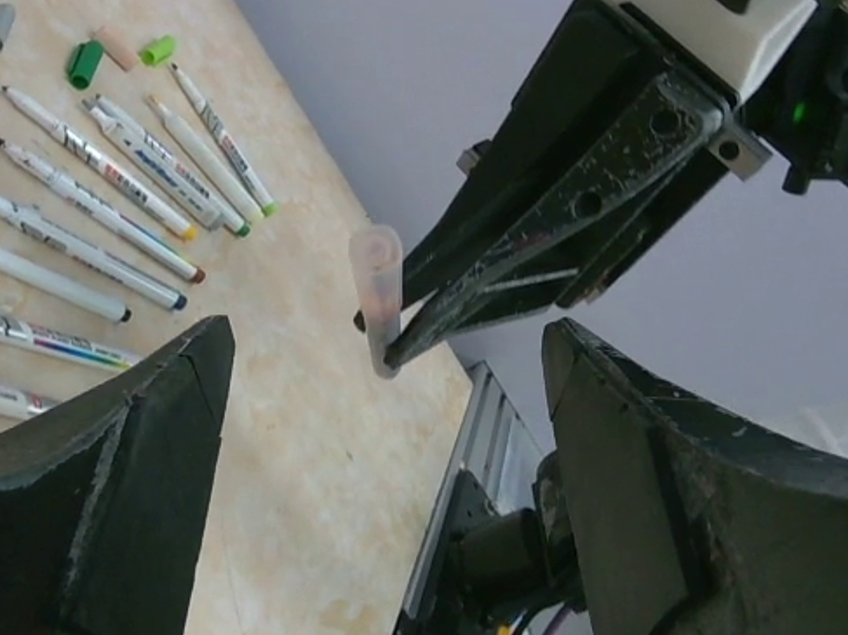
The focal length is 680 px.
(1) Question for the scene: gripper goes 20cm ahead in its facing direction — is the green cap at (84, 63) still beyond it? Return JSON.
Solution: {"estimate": true}
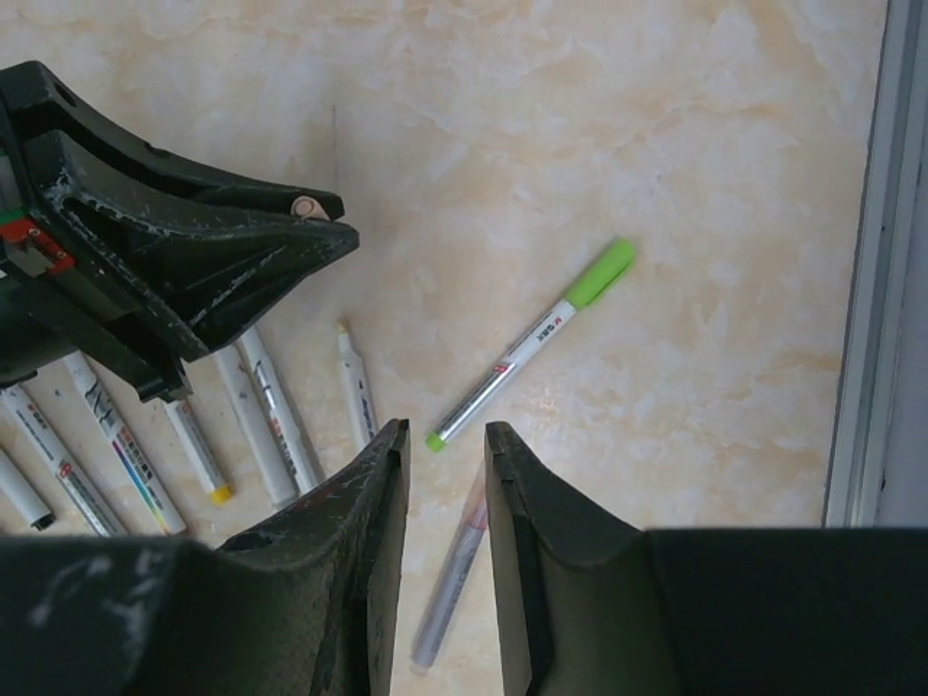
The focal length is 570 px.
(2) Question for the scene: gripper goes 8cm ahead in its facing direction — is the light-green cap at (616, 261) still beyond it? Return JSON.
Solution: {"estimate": true}
